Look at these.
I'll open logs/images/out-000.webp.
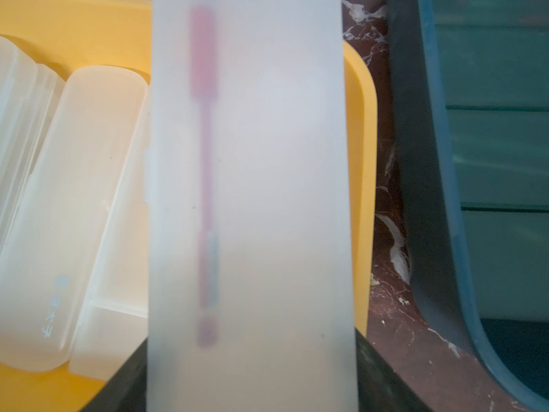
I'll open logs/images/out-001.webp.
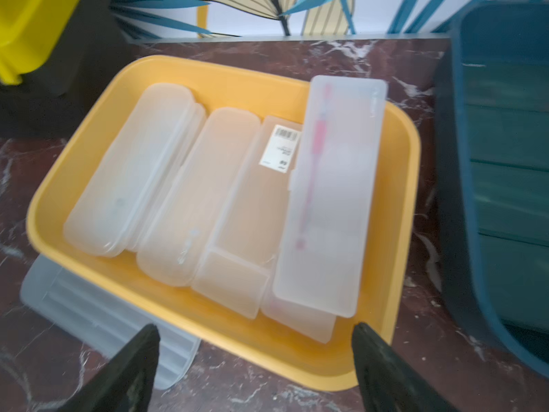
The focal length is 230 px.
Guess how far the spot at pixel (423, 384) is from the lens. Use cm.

6.8 cm

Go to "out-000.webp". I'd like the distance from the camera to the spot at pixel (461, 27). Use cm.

20.7 cm

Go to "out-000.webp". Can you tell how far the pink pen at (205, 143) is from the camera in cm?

7.7 cm

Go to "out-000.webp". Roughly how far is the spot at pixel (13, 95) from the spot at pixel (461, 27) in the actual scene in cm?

35.9 cm

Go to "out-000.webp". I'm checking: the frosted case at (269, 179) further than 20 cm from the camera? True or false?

False

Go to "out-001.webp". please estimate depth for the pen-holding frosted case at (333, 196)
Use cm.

20.7 cm

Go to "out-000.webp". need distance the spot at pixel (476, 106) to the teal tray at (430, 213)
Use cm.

10.7 cm

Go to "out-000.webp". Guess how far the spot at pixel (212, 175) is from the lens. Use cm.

7.6 cm

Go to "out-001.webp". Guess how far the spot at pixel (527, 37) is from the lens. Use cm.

29.5 cm

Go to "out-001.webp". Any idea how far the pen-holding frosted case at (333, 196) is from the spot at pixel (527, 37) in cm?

31.2 cm

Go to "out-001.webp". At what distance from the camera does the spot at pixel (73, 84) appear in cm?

23.2 cm

